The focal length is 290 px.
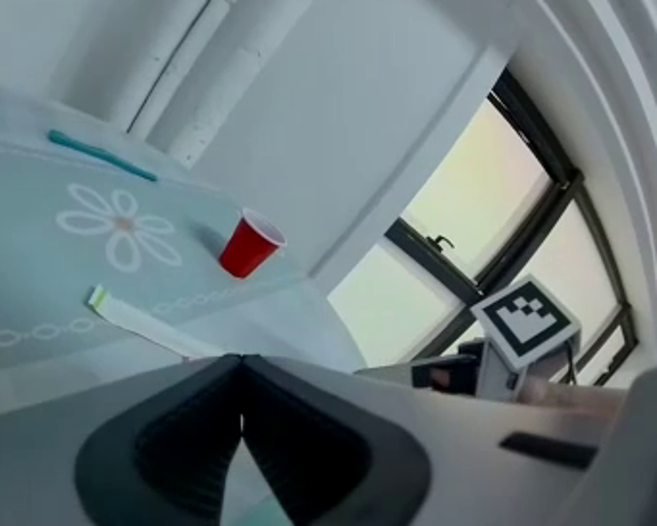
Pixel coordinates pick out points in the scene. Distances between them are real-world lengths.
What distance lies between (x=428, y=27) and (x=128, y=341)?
3.568 feet

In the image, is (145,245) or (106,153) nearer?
(145,245)

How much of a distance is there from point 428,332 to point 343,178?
1.186 metres

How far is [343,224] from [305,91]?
1.453ft

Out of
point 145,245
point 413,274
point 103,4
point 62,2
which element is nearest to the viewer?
point 145,245

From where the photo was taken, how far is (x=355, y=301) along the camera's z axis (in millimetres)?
1510

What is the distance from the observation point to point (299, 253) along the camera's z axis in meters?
1.007

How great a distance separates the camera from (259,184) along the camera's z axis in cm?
85.1

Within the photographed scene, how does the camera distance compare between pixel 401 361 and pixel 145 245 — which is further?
pixel 401 361

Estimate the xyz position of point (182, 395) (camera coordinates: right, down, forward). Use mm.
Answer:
(-36, 37, 69)

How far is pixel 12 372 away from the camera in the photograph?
98 millimetres

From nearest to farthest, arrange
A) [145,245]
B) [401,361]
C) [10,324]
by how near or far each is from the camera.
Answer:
[10,324]
[145,245]
[401,361]

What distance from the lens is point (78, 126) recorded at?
0.335 metres

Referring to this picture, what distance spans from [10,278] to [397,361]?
1.883 m

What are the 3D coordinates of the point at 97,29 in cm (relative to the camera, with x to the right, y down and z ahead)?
(-58.8, -64.1, 46.4)

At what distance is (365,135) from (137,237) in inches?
30.37

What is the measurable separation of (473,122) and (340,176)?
0.818m

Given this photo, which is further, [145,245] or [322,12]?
[322,12]

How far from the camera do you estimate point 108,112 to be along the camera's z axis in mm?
489

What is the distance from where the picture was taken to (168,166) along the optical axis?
507mm

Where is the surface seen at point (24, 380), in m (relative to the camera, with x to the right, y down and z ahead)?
(-0.159, 0.076, 0.102)

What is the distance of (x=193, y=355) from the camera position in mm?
221

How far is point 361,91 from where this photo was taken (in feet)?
2.634
